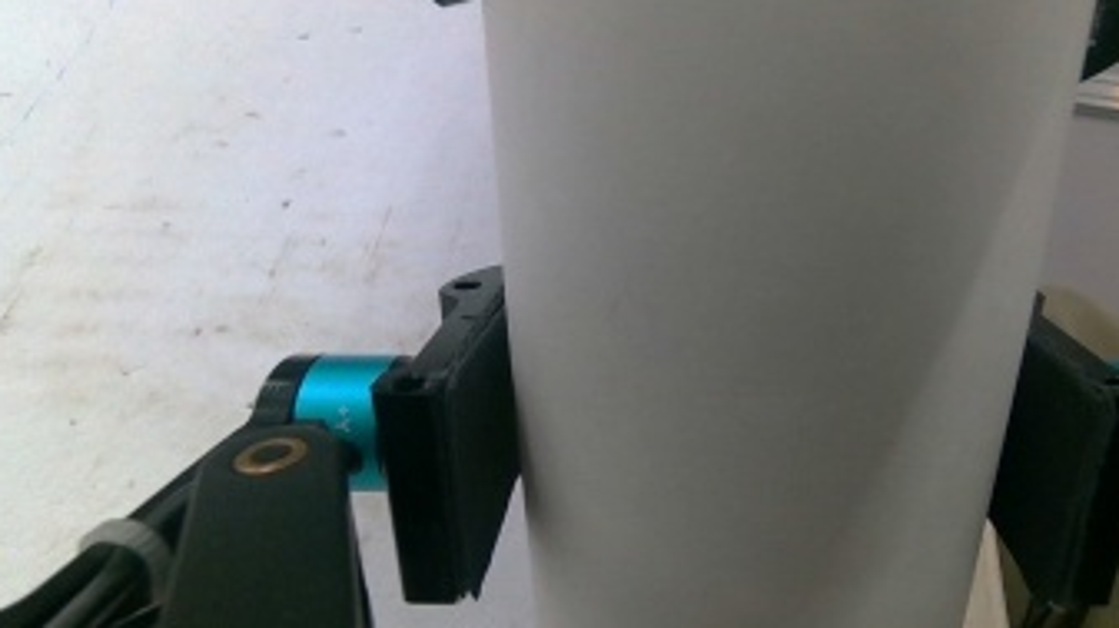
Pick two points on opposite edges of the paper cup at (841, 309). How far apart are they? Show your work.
Real size ≈ 5.3 cm
Endpoints: (509, 309), (1027, 309)
Size in pixels = 1027 - 509 = 518 px
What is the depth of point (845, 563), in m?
0.076
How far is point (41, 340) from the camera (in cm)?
19.9
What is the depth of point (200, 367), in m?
0.196
